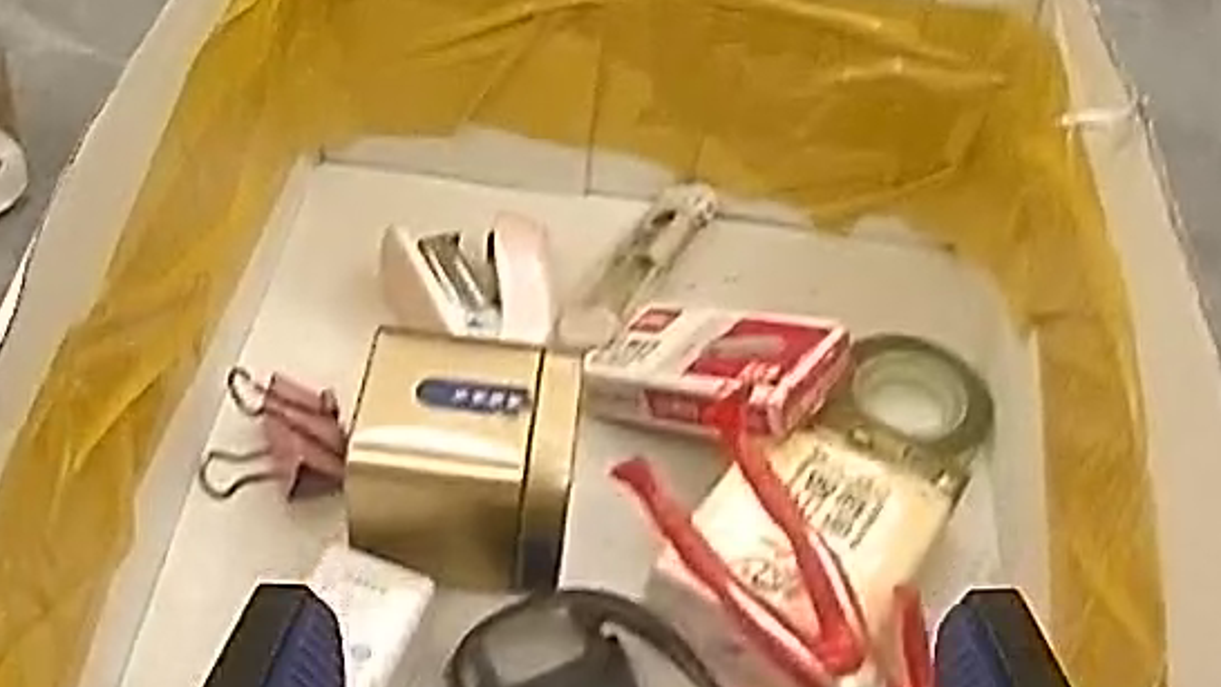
### To get the red-handled pliers at 794,647 onto the tape roll at 917,401, is the required image direction down or up?
Up.

### Keeping the gold tin at 459,457 where it is, which way must the tape roll at 917,401 be moved to reach it, right or left?
Left.

### Measured from the red-handled pliers at 794,647, is the pink stapler at 470,278 up or down in the camera frame?
Up.

### Which is it in the photo: is the gold tin at 459,457 to the left or to the right of the red-handled pliers at 794,647?
Left.

### Quick one: in the image, is the red-handled pliers at 794,647 down or up from the red box at 716,368?
Down.

### Tell me whether the tape roll at 917,401 is left or right of the pink stapler at 470,278 in the image.
Right.

### Is the gold tin at 459,457 to the left or right of the red box at 716,368 in the image?
Left.

